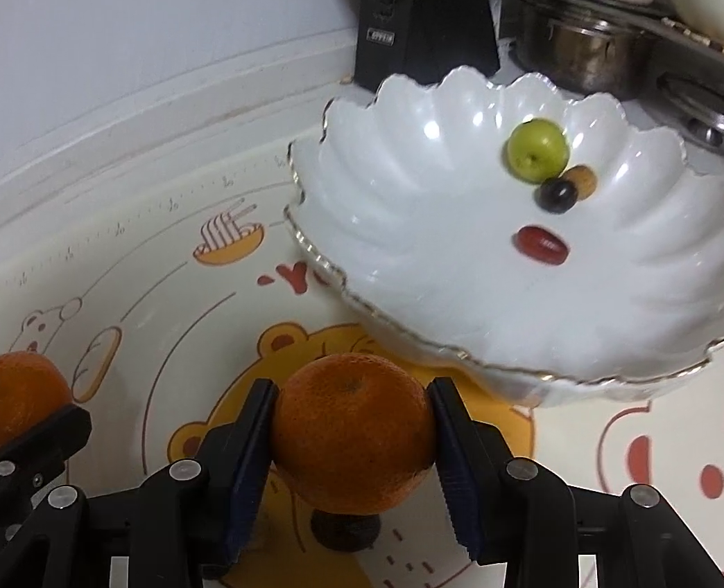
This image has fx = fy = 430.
Operator: Say the depth of the scalloped white bowl located at x=415, y=230.
Robot: Somewhere near 27.2cm.
Operator: Note to self: check how much farther the surface at x=673, y=212 is from the camera than the surface at x=356, y=429.
Robot: It's 14.5cm farther away.
Operator: Say the depth of the surface at x=159, y=478.
Robot: Its depth is about 7.1cm.
Operator: Could you estimate how far the surface at x=5, y=161 is from the camera?
Robot: Estimated at 30.8cm.
Operator: Answer this for the image: the surface at x=252, y=335 closer to the camera than the surface at x=356, y=75? Write 1 for yes and 0 for no.
Robot: 1
Operator: What's the depth of the surface at x=127, y=381 in this frame?
Robot: About 21.4cm.
